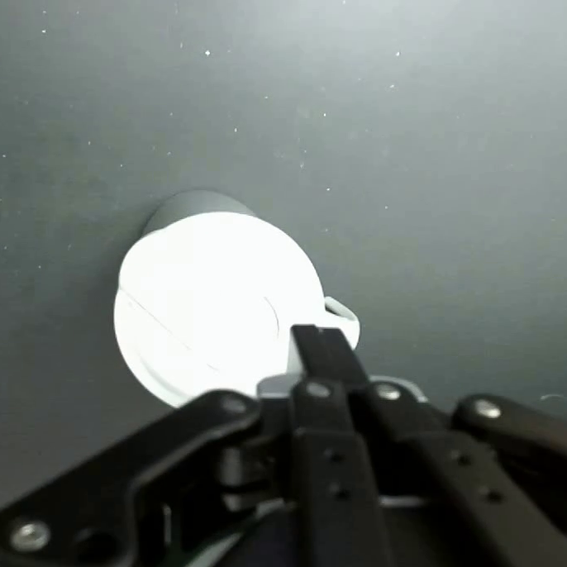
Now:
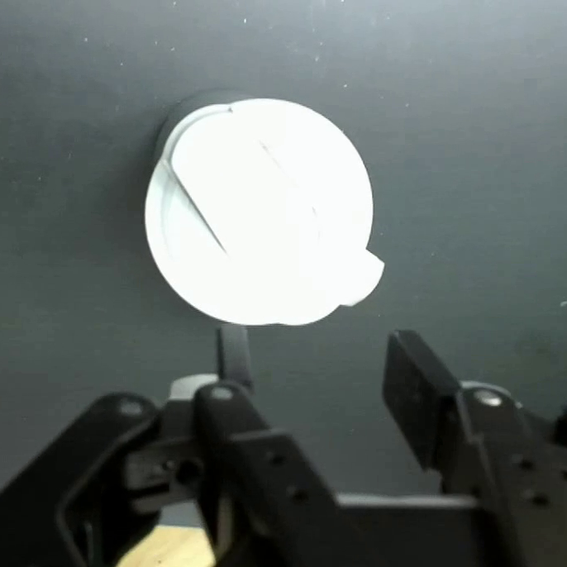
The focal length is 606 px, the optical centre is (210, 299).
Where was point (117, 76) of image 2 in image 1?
[116, 176]
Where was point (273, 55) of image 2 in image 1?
[261, 161]
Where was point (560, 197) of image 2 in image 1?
[533, 294]
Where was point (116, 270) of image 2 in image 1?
[108, 354]
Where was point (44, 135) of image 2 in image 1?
[46, 226]
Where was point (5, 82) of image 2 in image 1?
[13, 178]
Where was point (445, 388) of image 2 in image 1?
on the gripper
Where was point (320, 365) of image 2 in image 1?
hidden
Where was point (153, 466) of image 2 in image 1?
on the gripper
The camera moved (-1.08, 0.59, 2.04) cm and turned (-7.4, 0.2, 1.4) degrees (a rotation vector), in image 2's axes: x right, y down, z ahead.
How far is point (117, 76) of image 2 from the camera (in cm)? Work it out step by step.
Match in image 1: (116, 176)
Lens distortion: small
Without the rotation = (116, 176) rotated by (7.4, -0.2, -1.4) degrees = (106, 94)
Parallax in y = 94 − 76 = 18 px
Pixels from centre = 94 − 299 = -205 px
Depth = (focal length × move down − pixels from centre × move ahead) ÷ parallax = (606 × 0.59 − (-205) × 2.04) ÷ 18 = (357.54 − (-418.2)) ÷ 18 = 775.74 ÷ 18 = 43.1 cm
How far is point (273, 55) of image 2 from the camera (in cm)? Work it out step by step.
Match in image 1: (261, 161)
Lens distortion: small
Without the rotation = (261, 161) rotated by (7.4, -0.2, -1.4) degrees = (256, 74)
Parallax in y = 74 − 55 = 19 px
Pixels from centre = 74 − 299 = -225 px
Depth = (focal length × move down − pixels from centre × move ahead) ÷ parallax = (606 × 0.59 − (-225) × 2.04) ÷ 19 = (357.54 − (-459)) ÷ 19 = 816.54 ÷ 19 = 43.0 cm
